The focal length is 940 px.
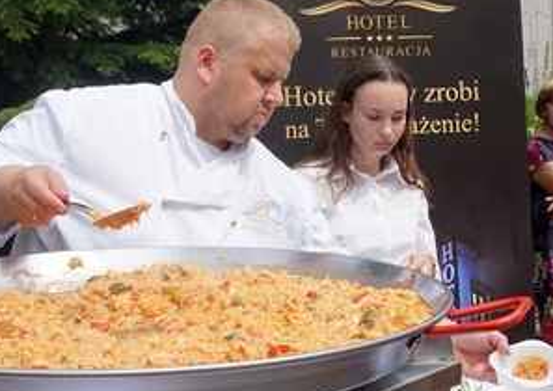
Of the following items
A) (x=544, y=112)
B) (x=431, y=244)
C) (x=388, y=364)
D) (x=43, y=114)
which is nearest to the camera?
(x=388, y=364)

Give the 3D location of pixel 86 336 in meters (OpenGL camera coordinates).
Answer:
(-0.26, -0.20, -1.35)

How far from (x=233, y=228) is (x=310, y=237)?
0.79 ft

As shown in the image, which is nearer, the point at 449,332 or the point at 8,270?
the point at 449,332

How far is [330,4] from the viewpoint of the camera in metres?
3.73

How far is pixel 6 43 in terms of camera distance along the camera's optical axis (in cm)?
366

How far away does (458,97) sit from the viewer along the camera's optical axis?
152 inches

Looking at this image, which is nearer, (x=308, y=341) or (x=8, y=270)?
(x=308, y=341)

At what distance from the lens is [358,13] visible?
3.75 metres

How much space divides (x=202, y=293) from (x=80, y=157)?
786 millimetres

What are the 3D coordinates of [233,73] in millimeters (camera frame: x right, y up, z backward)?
(-97, 281, -2168)

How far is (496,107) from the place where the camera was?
387cm

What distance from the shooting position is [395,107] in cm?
312

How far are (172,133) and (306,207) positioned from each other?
1.29 feet

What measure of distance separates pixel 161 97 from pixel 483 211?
1969 mm

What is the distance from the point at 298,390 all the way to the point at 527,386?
125 centimetres

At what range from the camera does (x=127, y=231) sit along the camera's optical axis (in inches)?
86.0

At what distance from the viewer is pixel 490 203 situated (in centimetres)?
390

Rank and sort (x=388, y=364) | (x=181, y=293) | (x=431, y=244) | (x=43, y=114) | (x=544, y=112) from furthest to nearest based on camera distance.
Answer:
(x=544, y=112) → (x=431, y=244) → (x=43, y=114) → (x=181, y=293) → (x=388, y=364)

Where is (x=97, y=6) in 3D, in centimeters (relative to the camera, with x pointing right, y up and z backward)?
(-66, 70, -352)

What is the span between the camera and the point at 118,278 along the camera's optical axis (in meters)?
1.69

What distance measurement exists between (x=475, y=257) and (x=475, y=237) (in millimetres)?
86

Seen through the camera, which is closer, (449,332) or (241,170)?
(449,332)
